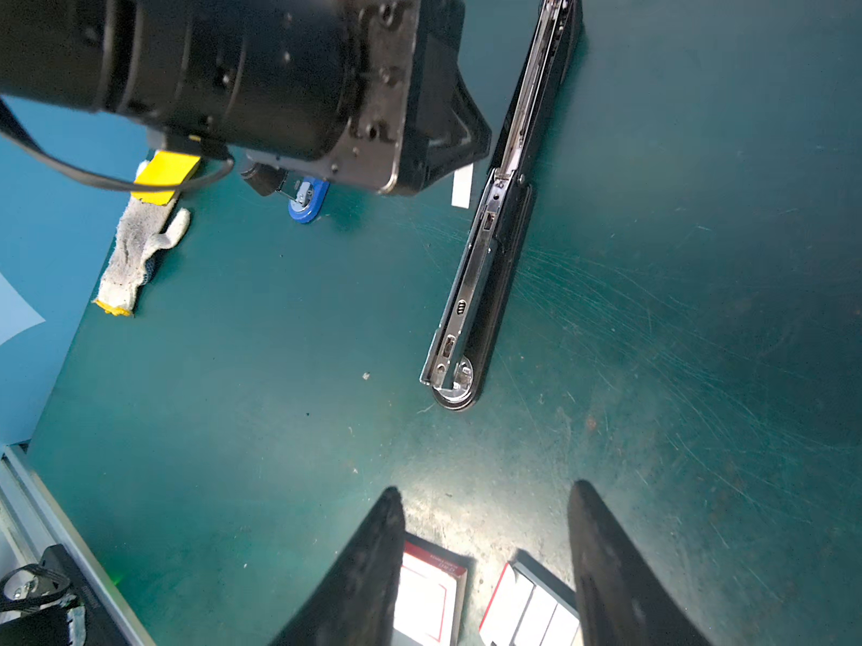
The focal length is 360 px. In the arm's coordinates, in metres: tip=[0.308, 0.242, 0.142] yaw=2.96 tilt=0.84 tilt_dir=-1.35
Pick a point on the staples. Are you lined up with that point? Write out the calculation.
Staples: at (530, 610)
Spot straight below the gripper: (566, 451)
Error right in the image ~ -0.024 m
Error up in the image ~ -0.075 m
Image right, in the arm's axes = (cos(yaw), sin(yaw)) = (cos(2.96), sin(2.96)) = (-0.984, 0.181)
Image up, in the arm's axes = (-sin(yaw), cos(yaw)) = (-0.181, -0.984)
Move = error right * image right + error up * image up = -0.024 * (-0.984, 0.181) + (-0.075) * (-0.181, -0.984) = (0.037, 0.069) m
Target = tip + move = (0.308, 0.242) + (0.037, 0.069) = (0.345, 0.311) m
Length of the move = sqrt(0.037**2 + 0.069**2) = 0.078 m
Lined up (within 0.02 m)? 0.078 >= 0.02, so no
